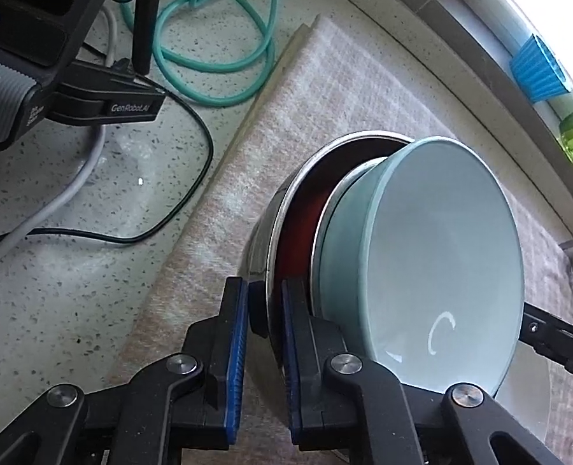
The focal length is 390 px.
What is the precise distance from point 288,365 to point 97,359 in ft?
0.516

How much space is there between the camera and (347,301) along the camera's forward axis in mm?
108

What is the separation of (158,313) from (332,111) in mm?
213

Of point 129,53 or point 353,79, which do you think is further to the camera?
point 353,79

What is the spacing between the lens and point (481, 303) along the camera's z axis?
0.542 ft

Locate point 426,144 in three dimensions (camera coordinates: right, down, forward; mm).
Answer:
(51, -31, 132)

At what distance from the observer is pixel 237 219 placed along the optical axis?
236mm

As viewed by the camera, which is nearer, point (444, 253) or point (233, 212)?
point (444, 253)

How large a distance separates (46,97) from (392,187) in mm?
139

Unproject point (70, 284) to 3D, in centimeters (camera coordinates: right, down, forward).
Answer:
(-12.3, 3.3, 19.9)

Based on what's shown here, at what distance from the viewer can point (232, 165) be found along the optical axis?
24.2cm

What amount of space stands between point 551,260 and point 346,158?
1.691ft

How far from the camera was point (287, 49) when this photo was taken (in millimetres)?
314

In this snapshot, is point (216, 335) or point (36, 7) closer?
point (216, 335)

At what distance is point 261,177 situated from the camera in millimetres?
256

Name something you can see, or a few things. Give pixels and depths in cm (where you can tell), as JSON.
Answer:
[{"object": "coiled green cable", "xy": [211, 44]}, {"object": "pink checked cloth", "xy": [339, 95], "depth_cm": 32.3}, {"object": "steel bowl", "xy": [275, 209]}, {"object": "nested light blue bowl", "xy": [440, 261], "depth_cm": 16.4}]

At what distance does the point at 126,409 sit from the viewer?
67 mm

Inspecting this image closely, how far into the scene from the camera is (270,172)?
0.855 feet
